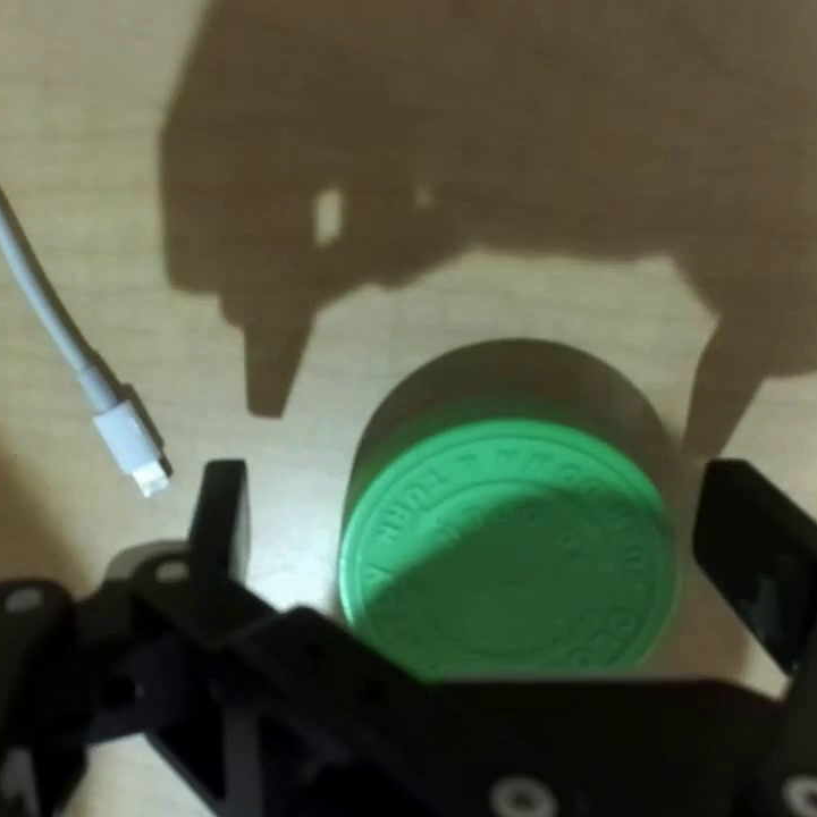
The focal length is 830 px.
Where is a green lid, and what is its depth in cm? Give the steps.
Pixel: (505, 580)
Edges: (341, 550), (671, 536)
Apparent size = √((671 − 341)² + (550 − 536)²) = 330 px
Actual size ≈ 5.8 cm
Depth = focal length × actual size ÷ apparent size = 830 × 5.8 ÷ 330 = 14.6 cm
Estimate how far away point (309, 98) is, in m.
0.16
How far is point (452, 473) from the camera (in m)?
0.14
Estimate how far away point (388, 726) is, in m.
0.08
